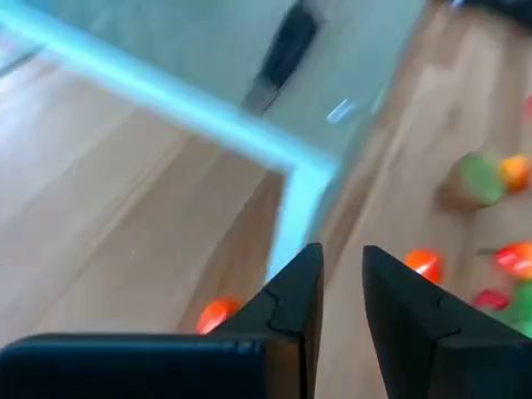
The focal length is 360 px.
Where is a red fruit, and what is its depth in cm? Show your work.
Location: (221, 309)
Endpoints: (196, 327), (233, 300)
Size in the image = √((233 - 196)² + (327 - 300)²) = 46 px
Real size ≈ 2.8 cm
Distance from the camera = focal length · real size / size in the image = 360 · 2.8 / 46 = 21.9 cm
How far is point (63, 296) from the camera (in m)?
0.228
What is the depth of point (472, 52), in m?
0.482
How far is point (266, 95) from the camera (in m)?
0.140
